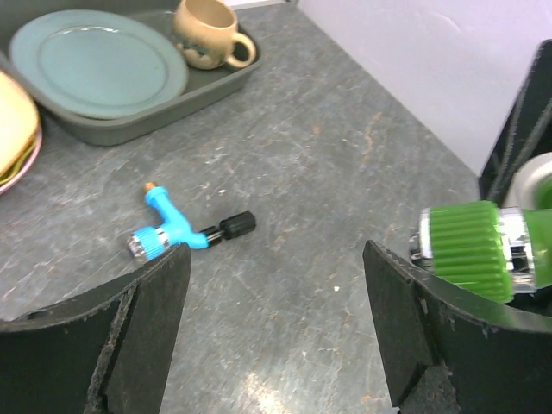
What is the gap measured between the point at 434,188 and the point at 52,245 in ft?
1.99

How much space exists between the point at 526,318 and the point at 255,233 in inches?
15.47

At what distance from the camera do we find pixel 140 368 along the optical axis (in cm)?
9.6

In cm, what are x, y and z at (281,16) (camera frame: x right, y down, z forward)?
(0.1, -43.8, 76.9)

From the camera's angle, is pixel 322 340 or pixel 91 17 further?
pixel 91 17

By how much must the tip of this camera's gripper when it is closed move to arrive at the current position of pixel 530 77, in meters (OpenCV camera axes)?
(0.156, -0.100, 0.058)

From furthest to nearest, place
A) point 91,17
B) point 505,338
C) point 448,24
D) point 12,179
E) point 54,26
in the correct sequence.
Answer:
point 448,24 → point 91,17 → point 54,26 → point 12,179 → point 505,338

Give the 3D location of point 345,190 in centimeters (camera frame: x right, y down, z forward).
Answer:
(10.5, -2.9, 55.2)

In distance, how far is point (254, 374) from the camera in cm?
36.1

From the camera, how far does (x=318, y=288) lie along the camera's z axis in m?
0.44

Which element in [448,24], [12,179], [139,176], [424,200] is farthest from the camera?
[448,24]

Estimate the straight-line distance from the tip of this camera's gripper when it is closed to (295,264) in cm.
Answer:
30.6

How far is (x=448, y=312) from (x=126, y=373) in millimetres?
81

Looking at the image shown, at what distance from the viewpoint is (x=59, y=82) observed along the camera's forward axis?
43.5cm

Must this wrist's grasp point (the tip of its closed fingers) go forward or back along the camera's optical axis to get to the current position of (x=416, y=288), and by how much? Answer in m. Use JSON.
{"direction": "back", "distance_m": 0.055}

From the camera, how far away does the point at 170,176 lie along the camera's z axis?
0.45 m

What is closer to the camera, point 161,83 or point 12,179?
point 12,179

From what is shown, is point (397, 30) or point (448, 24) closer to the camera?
point (448, 24)

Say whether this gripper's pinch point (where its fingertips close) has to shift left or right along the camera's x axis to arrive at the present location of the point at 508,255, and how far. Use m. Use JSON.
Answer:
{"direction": "right", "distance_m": 0.078}

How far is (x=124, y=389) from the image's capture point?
3.39 inches

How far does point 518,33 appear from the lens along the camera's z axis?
1.955 ft

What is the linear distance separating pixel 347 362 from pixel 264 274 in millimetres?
145

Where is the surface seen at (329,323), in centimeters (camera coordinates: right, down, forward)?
(6.1, 14.5, 42.2)

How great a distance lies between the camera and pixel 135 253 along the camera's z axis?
356mm

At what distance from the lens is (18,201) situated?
14.48 inches

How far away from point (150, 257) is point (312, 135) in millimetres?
353

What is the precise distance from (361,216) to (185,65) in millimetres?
363
